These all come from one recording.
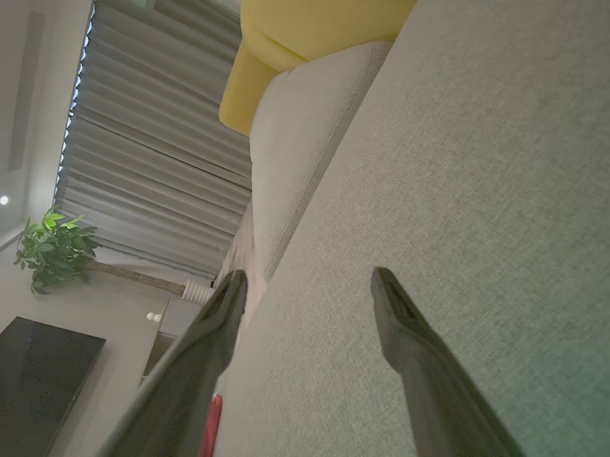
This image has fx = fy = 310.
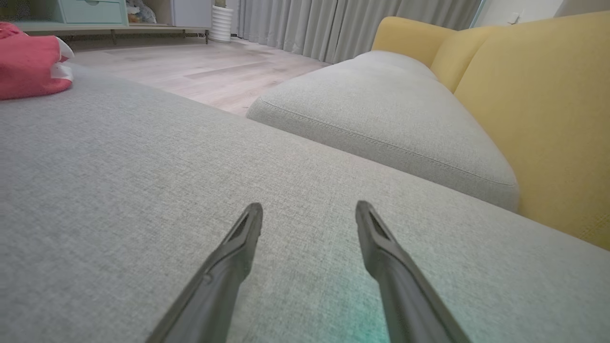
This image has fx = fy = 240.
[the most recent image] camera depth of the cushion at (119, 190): 0.13 metres.
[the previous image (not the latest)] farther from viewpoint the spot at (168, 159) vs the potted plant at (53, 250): The spot at (168, 159).
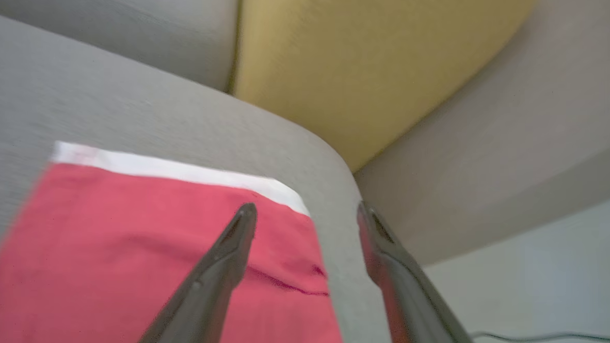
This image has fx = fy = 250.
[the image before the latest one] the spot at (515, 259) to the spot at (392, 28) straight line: 2.81 metres.
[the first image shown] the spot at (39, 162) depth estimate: 3.38 metres.
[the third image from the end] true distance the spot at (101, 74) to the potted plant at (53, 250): 1.82 metres.
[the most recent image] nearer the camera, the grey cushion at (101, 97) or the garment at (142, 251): The garment.
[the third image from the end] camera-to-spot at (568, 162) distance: 0.13 metres.
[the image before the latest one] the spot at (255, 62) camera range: 2.28 metres.
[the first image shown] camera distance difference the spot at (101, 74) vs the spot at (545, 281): 3.09 metres.
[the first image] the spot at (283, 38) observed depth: 1.30 metres.
